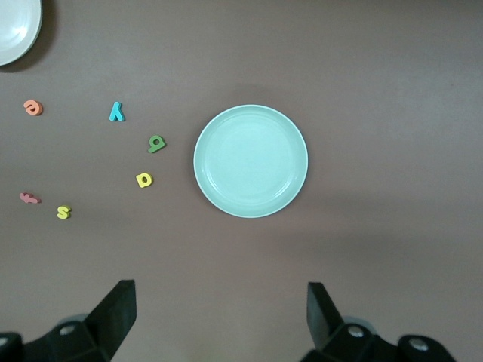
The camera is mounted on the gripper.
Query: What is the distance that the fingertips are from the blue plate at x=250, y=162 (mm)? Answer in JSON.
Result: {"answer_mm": 378}
